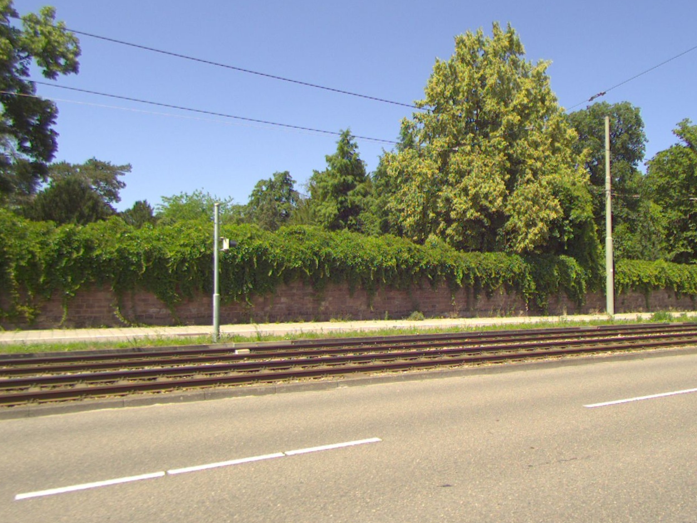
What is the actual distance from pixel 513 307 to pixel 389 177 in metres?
13.9

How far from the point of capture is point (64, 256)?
689 inches

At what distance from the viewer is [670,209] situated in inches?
1582

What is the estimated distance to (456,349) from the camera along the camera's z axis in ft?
42.9

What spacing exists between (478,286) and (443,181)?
6029mm

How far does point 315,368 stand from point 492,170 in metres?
19.8

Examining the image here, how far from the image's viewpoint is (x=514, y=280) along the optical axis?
2666cm

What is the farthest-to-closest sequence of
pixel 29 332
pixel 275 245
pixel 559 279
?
pixel 559 279 → pixel 275 245 → pixel 29 332

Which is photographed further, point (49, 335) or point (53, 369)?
point (49, 335)

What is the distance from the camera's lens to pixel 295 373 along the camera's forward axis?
962cm

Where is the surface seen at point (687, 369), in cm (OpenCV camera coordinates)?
(616, 187, 946)

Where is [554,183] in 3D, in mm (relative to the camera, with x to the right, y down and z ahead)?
(10984, -3992, 28463)

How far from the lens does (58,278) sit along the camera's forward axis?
1760 cm

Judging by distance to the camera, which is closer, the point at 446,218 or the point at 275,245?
the point at 275,245

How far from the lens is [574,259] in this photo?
2856cm

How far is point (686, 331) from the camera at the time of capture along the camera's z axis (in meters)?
17.9

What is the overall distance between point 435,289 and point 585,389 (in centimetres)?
1700

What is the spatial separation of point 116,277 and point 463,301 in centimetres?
1463

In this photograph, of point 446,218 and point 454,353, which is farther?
point 446,218

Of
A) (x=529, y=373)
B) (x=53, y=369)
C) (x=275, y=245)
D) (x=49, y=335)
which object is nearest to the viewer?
(x=529, y=373)

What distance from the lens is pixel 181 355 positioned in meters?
11.8

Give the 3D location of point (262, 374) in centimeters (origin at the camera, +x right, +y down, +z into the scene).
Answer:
(-145, 185, 941)

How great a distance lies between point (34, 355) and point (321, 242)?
37.8 ft
